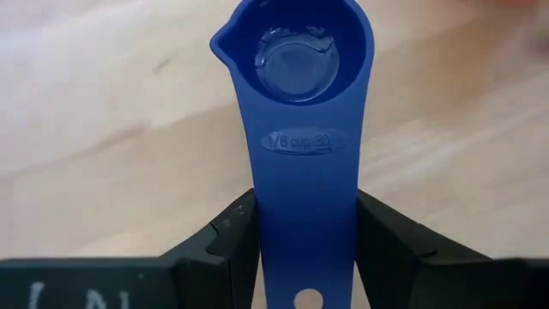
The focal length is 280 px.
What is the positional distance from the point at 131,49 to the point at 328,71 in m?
0.125

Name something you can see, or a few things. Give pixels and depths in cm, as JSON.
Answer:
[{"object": "handle", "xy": [304, 197], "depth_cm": 9.2}]

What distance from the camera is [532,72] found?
0.163m

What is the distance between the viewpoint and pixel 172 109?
0.497ft

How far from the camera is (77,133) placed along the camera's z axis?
14.7cm

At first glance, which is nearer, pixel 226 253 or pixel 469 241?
pixel 226 253

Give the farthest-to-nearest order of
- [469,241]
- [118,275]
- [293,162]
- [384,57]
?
[384,57] > [469,241] > [293,162] > [118,275]

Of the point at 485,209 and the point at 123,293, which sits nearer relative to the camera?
the point at 123,293

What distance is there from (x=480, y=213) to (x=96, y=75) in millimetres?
220

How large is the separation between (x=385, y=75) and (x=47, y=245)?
0.644 feet

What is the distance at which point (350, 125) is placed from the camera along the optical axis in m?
0.088

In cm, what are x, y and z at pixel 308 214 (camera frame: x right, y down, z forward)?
(1.1, 1.9, 9.4)

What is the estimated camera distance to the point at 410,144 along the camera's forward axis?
149 millimetres

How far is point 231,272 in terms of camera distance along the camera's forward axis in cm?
6.3

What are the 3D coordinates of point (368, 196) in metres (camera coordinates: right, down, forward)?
(0.032, 0.014, 0.097)

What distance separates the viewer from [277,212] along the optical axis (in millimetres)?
94

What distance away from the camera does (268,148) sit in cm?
9.0

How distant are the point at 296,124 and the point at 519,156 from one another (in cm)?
13.9
